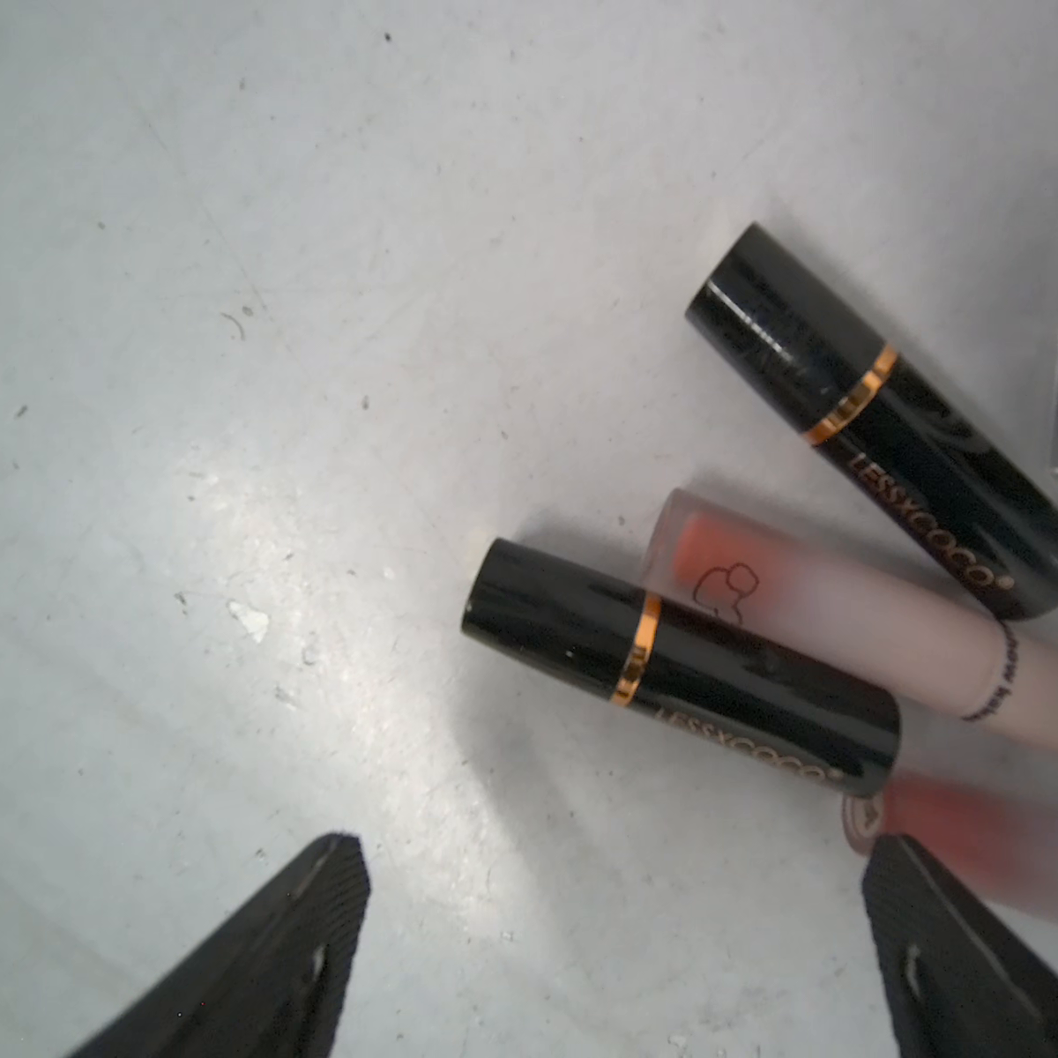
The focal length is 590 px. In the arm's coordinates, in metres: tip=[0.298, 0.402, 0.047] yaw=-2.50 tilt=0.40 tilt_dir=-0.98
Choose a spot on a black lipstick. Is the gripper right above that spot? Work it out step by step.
Black lipstick: at (600, 633)
Going straight down, the gripper lands at: (618, 783)
Offset right in the picture ~ -0.003 m
Offset up in the picture ~ 0.033 m
Picture right, in the arm's axes = (cos(yaw), sin(yaw)) = (cos(-2.50), sin(-2.50)) = (-0.801, -0.598)
Picture up, in the arm's axes = (-sin(yaw), cos(yaw)) = (0.598, -0.801)
Move = offset right * picture right + offset up * picture up = -0.003 * (-0.801, -0.598) + 0.033 * (0.598, -0.801) = (0.022, -0.025) m
New position = tip + move = (0.298, 0.402) + (0.022, -0.025) = (0.320, 0.377) m
Distance to move = sqrt(0.022**2 + (-0.025)**2) = 0.033 m
Lined up (within 0.02 m)? 0.033 >= 0.02, so no
